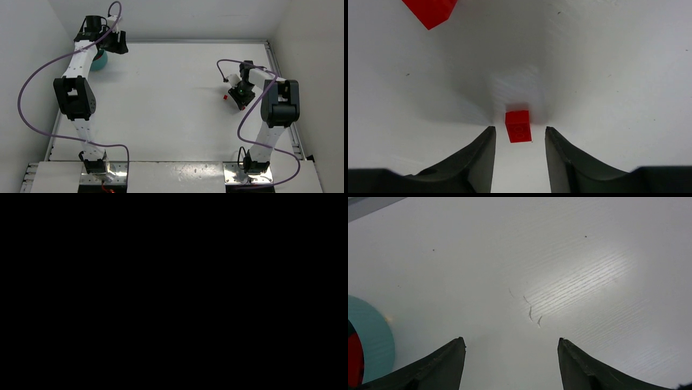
forward reach from the jaw tips to the bowl at [379, 336] ... 66 mm
the bowl at [379, 336] L-R distance from jaws ... left by 149 mm
